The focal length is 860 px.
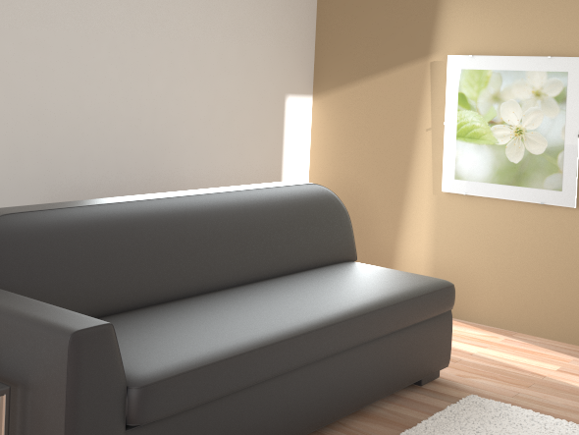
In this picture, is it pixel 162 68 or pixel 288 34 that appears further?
pixel 288 34

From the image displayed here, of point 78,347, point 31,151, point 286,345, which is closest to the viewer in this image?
point 78,347

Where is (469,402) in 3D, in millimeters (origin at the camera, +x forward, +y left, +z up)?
(3757, -761, -772)

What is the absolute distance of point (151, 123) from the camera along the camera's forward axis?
15.2 feet

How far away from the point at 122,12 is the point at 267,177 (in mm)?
1537

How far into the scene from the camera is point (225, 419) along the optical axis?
2900 millimetres

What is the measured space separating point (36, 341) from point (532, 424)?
2.05m

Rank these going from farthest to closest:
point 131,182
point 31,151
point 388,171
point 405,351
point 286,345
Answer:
point 388,171
point 131,182
point 31,151
point 405,351
point 286,345

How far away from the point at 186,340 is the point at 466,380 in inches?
67.7

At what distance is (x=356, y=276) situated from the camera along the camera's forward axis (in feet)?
13.1

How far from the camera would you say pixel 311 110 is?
5.74 m

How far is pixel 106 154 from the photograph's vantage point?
174 inches

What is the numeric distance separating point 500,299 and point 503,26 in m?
1.57

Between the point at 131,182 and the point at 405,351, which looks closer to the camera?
the point at 405,351

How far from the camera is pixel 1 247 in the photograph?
2.93 meters

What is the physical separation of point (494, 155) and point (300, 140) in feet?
4.40

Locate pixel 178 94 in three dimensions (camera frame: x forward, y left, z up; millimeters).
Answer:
(4760, 619, 680)

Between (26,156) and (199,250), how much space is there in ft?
3.50

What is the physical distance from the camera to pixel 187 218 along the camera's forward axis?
3.61 metres

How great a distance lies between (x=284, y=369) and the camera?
3.08 meters

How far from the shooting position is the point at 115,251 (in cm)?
326

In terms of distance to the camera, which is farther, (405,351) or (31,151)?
(31,151)

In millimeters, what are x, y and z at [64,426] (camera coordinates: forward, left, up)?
(2394, 600, -552)
